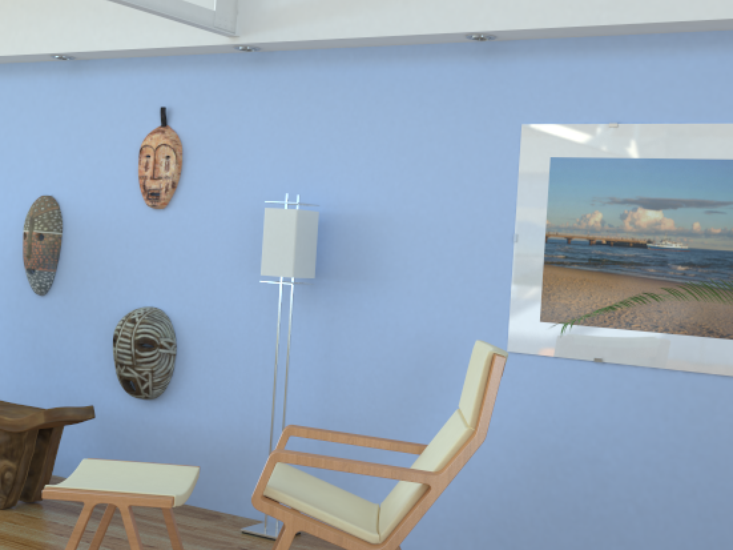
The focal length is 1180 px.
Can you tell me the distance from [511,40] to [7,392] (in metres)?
3.38

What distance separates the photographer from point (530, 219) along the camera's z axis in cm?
485

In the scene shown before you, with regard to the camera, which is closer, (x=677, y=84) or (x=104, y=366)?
(x=677, y=84)

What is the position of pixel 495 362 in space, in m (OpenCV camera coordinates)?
(0.42, 0.29, 3.89)

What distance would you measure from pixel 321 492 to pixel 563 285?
1291mm

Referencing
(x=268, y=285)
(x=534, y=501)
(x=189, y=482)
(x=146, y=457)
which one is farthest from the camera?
(x=146, y=457)

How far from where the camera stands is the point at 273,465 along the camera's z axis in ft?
12.8

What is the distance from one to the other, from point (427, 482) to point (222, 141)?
238cm

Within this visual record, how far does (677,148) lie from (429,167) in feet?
3.52

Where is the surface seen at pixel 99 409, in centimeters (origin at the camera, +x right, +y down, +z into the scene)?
(-138, 69, 605)

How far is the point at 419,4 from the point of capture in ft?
16.1

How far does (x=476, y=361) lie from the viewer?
14.2ft

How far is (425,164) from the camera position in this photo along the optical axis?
511 cm

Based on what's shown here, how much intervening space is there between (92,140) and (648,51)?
2943mm

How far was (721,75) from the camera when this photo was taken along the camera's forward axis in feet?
14.7

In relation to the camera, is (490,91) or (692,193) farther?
(490,91)

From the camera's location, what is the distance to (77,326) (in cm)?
614

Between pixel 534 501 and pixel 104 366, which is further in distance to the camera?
pixel 104 366

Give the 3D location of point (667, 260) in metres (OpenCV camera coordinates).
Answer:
(1.15, -0.06, 4.56)

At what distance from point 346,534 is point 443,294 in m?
1.40

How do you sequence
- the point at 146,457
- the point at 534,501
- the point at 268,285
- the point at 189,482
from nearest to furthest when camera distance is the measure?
the point at 189,482, the point at 534,501, the point at 268,285, the point at 146,457

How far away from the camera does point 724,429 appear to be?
4.46 metres

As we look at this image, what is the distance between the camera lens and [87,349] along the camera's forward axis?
20.0 ft
